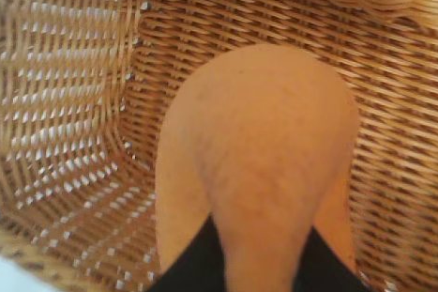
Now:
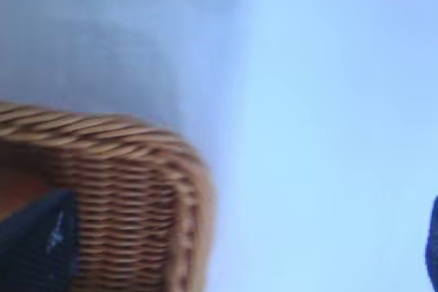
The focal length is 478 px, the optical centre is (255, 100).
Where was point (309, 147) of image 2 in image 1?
out of view
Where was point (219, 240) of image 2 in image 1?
out of view
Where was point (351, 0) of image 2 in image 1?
out of view
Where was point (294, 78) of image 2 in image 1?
out of view
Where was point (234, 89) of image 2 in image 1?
out of view
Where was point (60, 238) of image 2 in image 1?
on the gripper
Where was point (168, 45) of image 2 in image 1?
out of view
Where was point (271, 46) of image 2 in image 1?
out of view
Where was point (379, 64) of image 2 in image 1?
out of view
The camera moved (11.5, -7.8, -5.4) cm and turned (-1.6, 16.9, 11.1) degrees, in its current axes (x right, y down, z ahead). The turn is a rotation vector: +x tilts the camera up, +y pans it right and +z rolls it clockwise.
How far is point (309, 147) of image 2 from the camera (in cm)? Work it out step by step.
Same point in image 1: out of view, so can't triangulate
Estimated depth ~ 29.2 cm
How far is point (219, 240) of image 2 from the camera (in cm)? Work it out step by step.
Same point in image 1: out of view, so can't triangulate
Estimated depth ~ 29.9 cm
